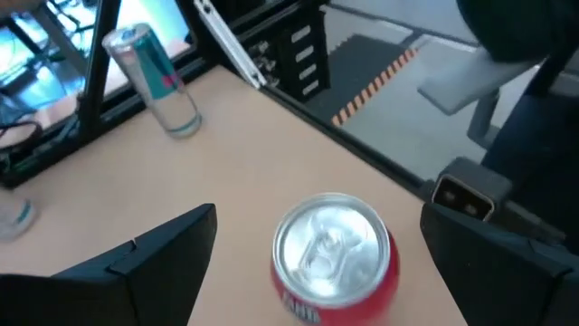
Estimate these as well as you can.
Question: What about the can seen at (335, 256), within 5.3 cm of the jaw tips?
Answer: yes

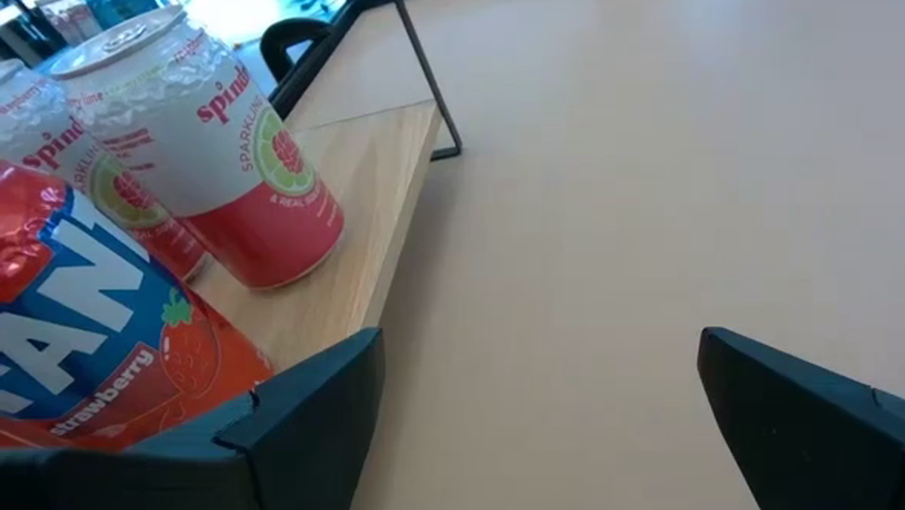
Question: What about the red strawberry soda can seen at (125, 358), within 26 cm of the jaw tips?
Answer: yes

